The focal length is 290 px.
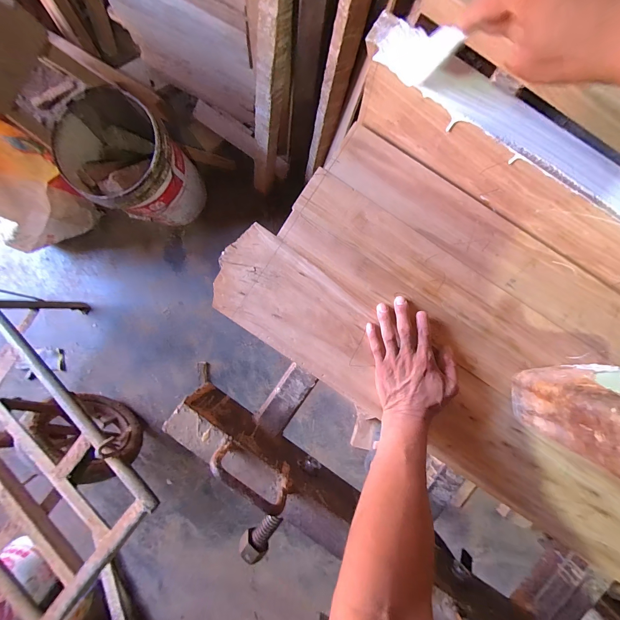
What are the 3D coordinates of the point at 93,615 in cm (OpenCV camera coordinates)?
(-98.5, 139.1, 132.1)

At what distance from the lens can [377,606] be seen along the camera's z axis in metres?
0.24

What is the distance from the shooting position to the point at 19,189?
34.85 inches

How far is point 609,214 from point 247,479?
1.892 ft

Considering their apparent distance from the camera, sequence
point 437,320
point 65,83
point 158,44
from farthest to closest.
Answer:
point 65,83 > point 158,44 > point 437,320

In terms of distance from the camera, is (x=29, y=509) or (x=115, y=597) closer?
(x=29, y=509)

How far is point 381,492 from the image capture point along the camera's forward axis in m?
0.32

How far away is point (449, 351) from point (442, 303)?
7.5cm

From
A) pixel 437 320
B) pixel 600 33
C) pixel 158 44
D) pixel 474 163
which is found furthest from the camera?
pixel 158 44

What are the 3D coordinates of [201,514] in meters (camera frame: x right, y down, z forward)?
(-0.491, 0.928, 1.313)

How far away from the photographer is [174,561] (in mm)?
1341

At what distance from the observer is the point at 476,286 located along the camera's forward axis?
45.1cm

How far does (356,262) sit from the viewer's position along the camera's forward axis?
0.46 meters

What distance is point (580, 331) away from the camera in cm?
44.6

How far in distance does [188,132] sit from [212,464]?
119.1 cm

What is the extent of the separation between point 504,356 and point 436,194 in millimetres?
275

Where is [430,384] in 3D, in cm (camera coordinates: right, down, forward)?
(17.1, 10.6, 41.3)

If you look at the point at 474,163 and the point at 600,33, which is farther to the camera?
the point at 474,163

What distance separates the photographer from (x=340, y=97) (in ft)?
2.53

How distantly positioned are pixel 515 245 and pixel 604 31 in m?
0.30

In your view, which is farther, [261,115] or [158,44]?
[158,44]

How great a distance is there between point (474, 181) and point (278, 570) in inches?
63.29

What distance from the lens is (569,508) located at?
1.487ft
